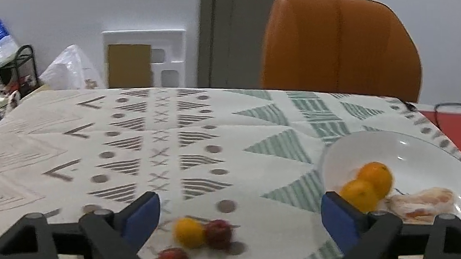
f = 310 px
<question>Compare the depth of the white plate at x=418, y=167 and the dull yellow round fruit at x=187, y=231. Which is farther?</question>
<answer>white plate</answer>
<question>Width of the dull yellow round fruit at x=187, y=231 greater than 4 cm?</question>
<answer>No.</answer>
